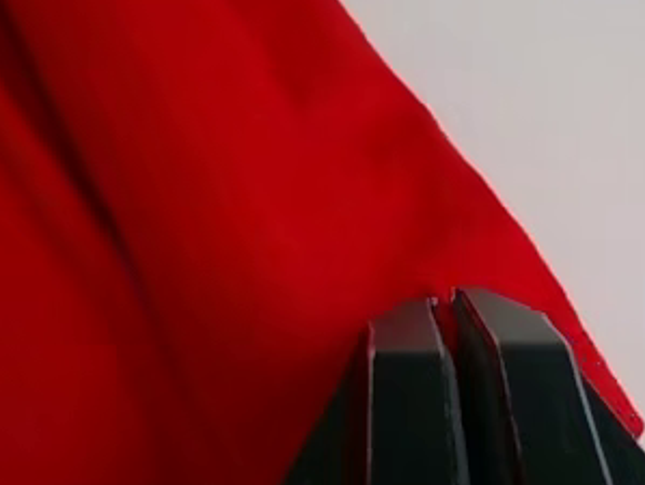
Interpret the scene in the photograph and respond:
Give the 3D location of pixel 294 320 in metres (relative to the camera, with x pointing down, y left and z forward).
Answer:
(0.009, 0.003, 0.101)

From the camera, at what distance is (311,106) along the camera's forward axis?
0.439ft

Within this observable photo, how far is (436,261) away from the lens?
11.3cm

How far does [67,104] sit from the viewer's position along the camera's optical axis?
0.12 metres

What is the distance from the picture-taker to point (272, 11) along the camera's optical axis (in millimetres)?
148

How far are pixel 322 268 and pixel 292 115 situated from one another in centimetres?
3.3

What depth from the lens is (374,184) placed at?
12.4cm

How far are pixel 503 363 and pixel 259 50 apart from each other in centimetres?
8.7

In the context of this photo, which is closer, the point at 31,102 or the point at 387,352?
the point at 387,352

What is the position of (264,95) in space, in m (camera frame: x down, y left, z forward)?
(-0.022, 0.009, 0.131)

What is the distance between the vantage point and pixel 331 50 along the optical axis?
143 mm

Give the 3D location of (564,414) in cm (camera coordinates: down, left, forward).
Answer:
(1.4, -1.9, 6.4)

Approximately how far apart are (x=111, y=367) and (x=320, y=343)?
1.13 inches

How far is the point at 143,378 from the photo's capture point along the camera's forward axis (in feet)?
0.36

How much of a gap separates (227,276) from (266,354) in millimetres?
12

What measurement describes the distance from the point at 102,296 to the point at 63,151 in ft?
0.08

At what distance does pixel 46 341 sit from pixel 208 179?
0.03m

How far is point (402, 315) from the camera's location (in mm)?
84

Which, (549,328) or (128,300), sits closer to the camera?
(549,328)

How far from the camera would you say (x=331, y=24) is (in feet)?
0.49
